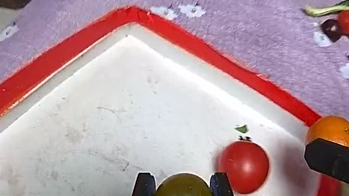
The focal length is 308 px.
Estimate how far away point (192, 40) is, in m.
0.23
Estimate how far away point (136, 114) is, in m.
0.21
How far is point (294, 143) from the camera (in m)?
0.23
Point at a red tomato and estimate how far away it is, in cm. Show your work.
Position in the image: (244, 166)
Opposite edges: (227, 145), (262, 185)
Size in pixels = √((262 - 227)² + (185 - 145)²) = 53 px
True size ≈ 3.2 cm
Depth = focal length · true size / size in pixels = 308 · 3.2 / 53 = 18.6 cm
